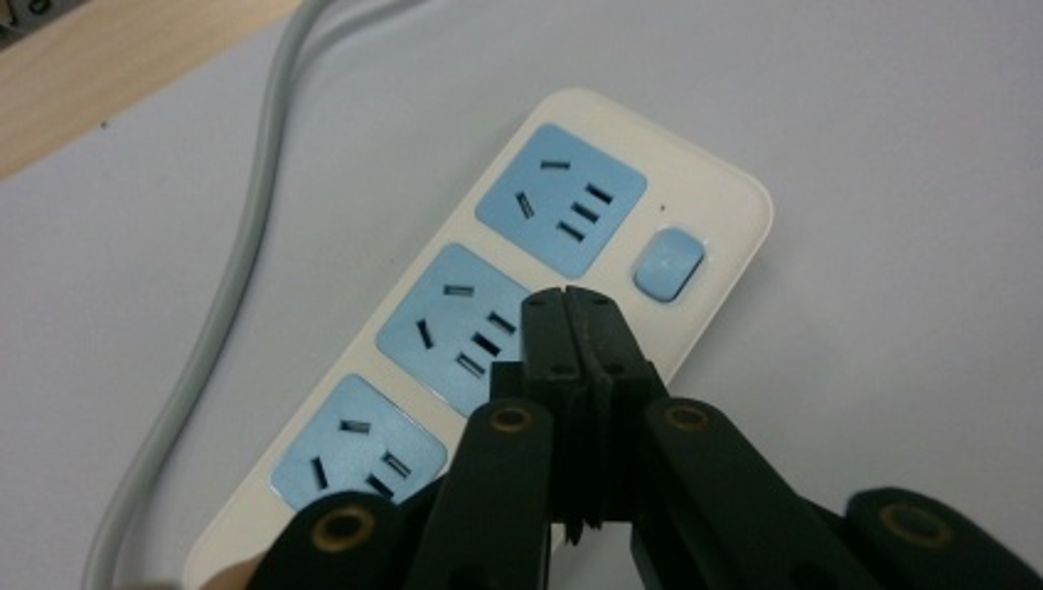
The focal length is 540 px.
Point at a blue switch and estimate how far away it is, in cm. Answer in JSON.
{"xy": [667, 264], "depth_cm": 13.0}
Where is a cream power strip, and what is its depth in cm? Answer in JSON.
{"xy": [687, 185], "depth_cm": 13.6}
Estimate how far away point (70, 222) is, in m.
0.197
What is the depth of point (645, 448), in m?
0.070
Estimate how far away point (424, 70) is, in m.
0.195
